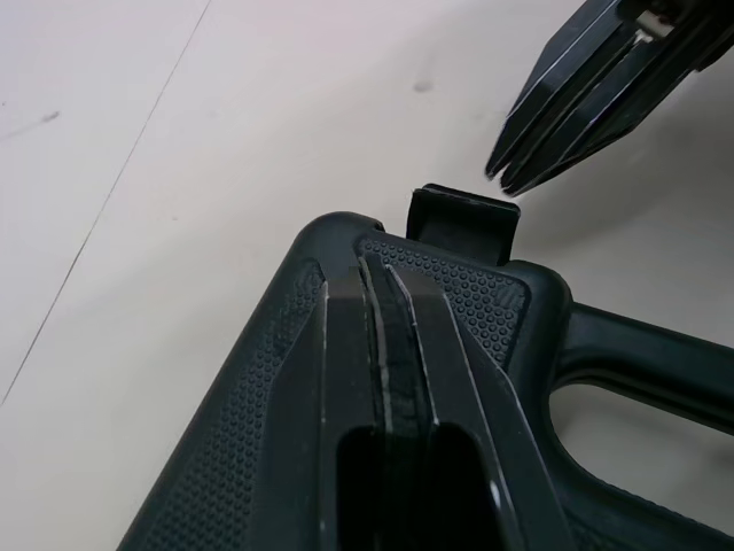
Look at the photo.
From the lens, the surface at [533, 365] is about 9 centimeters away.
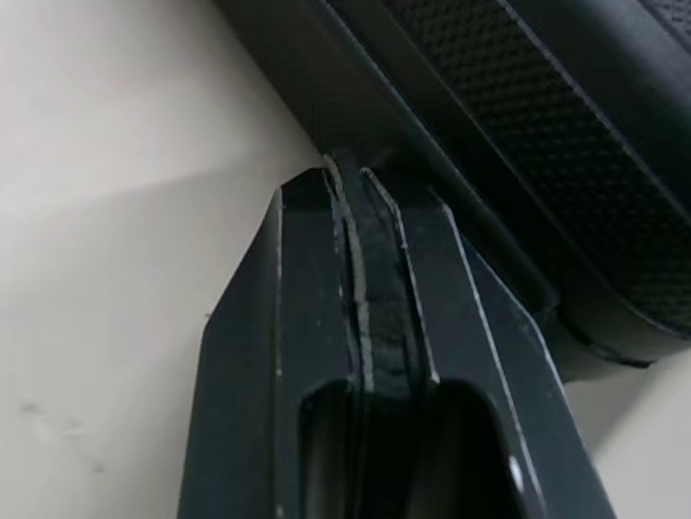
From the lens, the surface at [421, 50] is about 8 centimeters away.
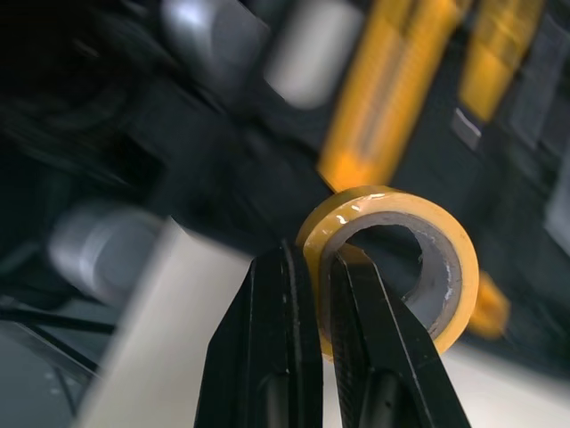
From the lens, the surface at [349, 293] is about 7 centimeters away.
